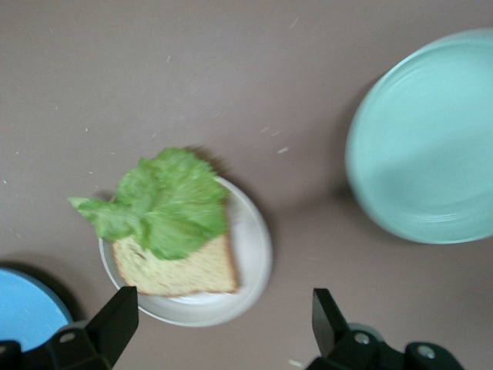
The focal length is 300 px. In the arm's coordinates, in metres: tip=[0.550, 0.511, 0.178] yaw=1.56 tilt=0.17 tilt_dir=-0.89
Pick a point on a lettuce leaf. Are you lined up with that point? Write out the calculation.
Lettuce leaf: at (168, 203)
Spot straight below the gripper: (258, 202)
Error right in the image ≈ -0.093 m
Error up in the image ≈ 0.006 m
Image right, in the arm's axes = (cos(yaw), sin(yaw)) = (cos(1.56), sin(1.56)) = (0.011, 1.000)
Image up, in the arm's axes = (-sin(yaw), cos(yaw)) = (-1.000, 0.011)
Move = error right × image right + error up × image up = -0.093 × (0.011, 1.000) + 0.006 × (-1.000, 0.011) = (-0.007, -0.093) m
New position = tip + move = (0.550, 0.511) + (-0.007, -0.093) = (0.543, 0.418) m
Distance to move = √((-0.007)² + (-0.093)²) = 0.093 m
Lined up (within 0.02 m)? 0.093 ≥ 0.02, so no
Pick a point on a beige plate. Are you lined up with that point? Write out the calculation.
Beige plate: at (202, 308)
Spot straight below the gripper: (258, 202)
Error right in the image ≈ -0.069 m
Error up in the image ≈ -0.136 m
Image right, in the arm's axes = (cos(yaw), sin(yaw)) = (cos(1.56), sin(1.56)) = (0.011, 1.000)
Image up, in the arm's axes = (-sin(yaw), cos(yaw)) = (-1.000, 0.011)
Move = error right × image right + error up × image up = -0.069 × (0.011, 1.000) + (-0.136) × (-1.000, 0.011) = (0.135, -0.070) m
New position = tip + move = (0.550, 0.511) + (0.135, -0.070) = (0.685, 0.441) m
Distance to move = √(0.135² + (-0.070)²) = 0.152 m
Lined up (within 0.02 m)? 0.152 ≥ 0.02, so no
